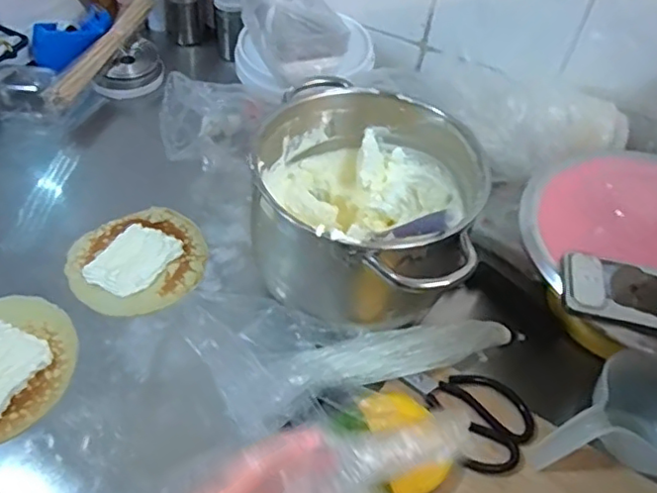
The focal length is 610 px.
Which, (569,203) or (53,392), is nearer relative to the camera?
(53,392)

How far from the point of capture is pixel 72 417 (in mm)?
621

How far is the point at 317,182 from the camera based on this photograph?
764 mm

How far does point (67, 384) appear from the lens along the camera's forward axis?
2.131ft

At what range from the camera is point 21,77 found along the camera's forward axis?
3.183 feet

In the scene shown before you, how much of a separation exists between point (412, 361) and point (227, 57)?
2.201 ft

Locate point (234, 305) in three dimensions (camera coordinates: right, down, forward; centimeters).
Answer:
(-10.2, 6.4, 66.0)

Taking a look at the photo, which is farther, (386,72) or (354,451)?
(386,72)

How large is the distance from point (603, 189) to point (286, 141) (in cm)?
35.8

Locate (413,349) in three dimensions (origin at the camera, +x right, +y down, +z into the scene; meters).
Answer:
(0.088, 0.110, 0.675)

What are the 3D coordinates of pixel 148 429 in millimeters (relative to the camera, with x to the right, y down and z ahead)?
(-186, 189, 622)

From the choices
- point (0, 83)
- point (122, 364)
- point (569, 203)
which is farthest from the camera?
point (0, 83)

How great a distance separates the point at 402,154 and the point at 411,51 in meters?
0.318

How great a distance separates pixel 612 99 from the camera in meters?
0.845

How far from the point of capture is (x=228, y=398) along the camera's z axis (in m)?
0.550

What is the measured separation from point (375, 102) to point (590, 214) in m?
0.271

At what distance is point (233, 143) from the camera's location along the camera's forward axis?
89.2 cm

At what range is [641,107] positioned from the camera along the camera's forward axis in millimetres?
838

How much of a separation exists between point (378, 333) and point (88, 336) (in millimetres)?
335

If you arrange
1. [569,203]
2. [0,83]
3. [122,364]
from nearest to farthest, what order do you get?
[122,364] → [569,203] → [0,83]

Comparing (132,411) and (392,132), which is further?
(392,132)

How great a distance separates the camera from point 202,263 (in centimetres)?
77.4

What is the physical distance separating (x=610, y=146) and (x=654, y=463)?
0.376 m
